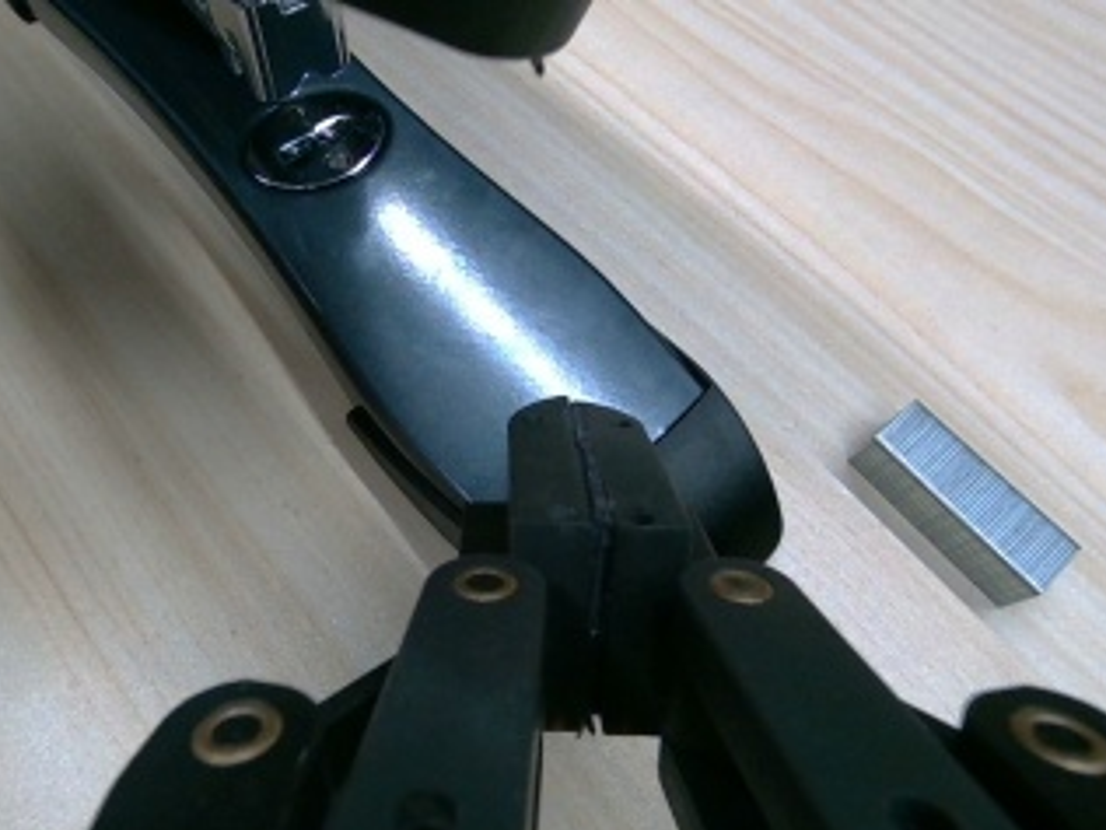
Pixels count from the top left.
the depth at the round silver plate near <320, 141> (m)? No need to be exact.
Around 0.14 m.

